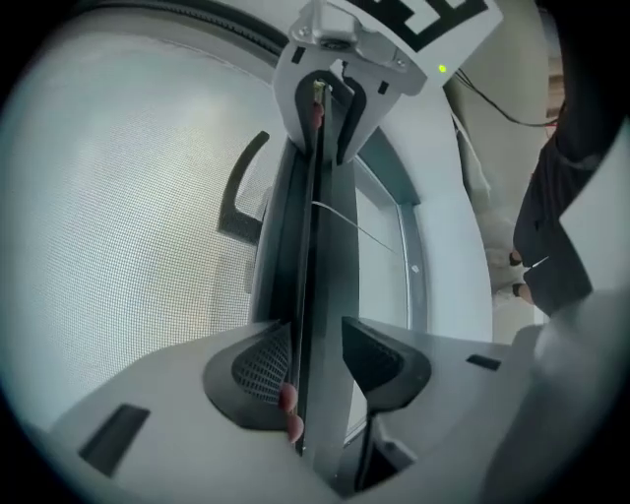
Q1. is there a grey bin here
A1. Nope.

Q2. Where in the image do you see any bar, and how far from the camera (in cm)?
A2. [321, 277], 11 centimeters

